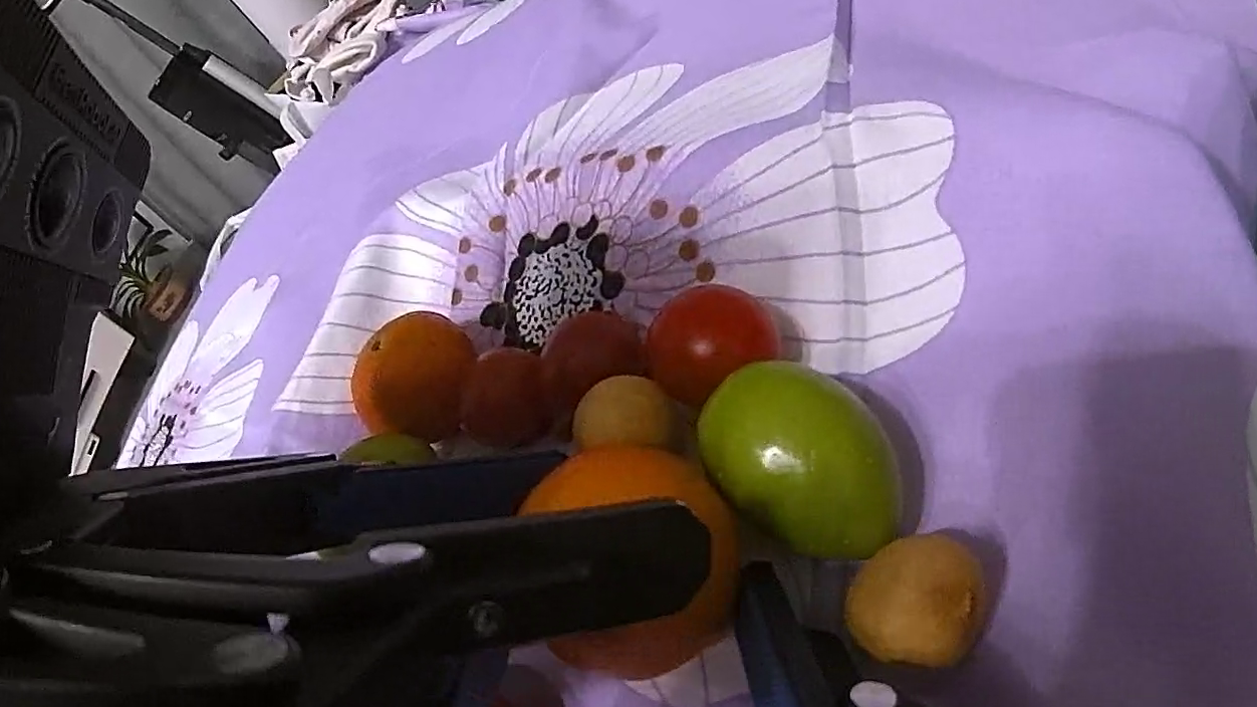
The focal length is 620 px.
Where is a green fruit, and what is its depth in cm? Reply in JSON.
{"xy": [791, 444], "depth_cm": 11.0}
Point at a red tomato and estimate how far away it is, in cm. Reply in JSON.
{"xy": [708, 330], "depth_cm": 13.7}
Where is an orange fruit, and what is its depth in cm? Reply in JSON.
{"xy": [602, 476], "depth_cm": 11.2}
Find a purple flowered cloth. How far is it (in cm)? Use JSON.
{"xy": [976, 141], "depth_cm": 12.2}
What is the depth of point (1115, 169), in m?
0.100
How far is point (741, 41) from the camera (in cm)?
21.9
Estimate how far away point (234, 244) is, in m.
0.425
